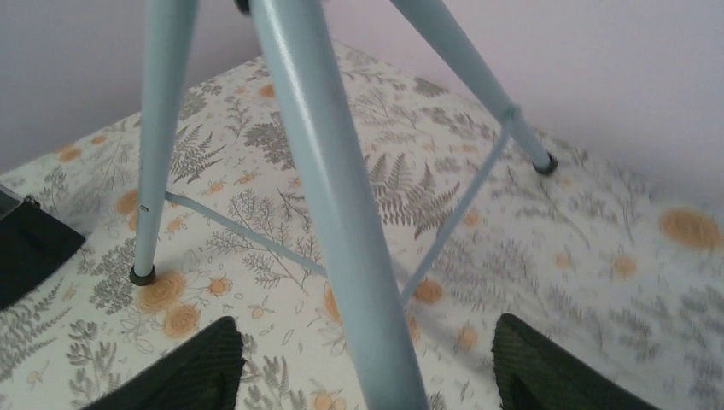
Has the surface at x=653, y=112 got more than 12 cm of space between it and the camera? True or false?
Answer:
True.
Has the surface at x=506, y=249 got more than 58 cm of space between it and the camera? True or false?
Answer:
False.
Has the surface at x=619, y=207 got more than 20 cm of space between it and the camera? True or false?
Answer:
True.
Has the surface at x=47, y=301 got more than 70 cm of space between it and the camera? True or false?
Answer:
False.
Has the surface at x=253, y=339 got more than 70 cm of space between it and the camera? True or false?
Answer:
False.
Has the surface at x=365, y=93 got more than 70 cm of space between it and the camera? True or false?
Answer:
False.
